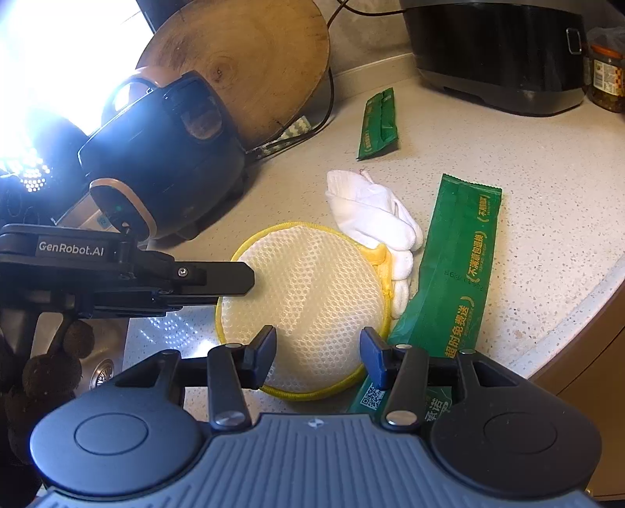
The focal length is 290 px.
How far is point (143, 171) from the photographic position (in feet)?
0.880

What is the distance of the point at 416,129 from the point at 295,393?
37.1cm

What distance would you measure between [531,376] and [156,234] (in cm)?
39.2

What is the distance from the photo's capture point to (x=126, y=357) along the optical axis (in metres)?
0.256

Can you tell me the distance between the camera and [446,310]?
0.163 metres

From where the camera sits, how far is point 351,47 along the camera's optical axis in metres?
0.507

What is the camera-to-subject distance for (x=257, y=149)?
45.5 centimetres

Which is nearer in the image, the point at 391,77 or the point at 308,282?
the point at 308,282

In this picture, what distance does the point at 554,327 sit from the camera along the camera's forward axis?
0.445 ft

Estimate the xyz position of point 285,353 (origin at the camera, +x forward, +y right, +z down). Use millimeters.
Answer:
(146, -15, 47)

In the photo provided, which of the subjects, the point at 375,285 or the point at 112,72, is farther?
the point at 112,72

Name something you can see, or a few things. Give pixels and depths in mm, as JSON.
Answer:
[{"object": "rice cooker", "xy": [164, 156], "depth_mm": 274}, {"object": "long green wrapper", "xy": [465, 269], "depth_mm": 178}]

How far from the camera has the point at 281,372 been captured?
14.5cm

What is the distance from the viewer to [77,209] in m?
0.532

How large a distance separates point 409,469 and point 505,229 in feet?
0.729

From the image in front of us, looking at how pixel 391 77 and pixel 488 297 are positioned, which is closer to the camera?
pixel 488 297

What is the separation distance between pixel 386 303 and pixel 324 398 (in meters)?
0.064

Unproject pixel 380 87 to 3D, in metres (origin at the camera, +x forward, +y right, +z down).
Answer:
(0.549, 0.146, -0.383)
